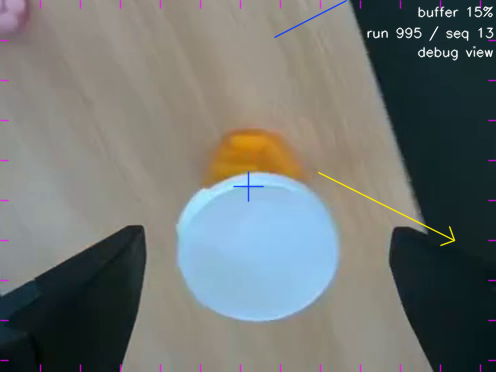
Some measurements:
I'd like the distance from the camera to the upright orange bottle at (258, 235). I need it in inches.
4.3 in
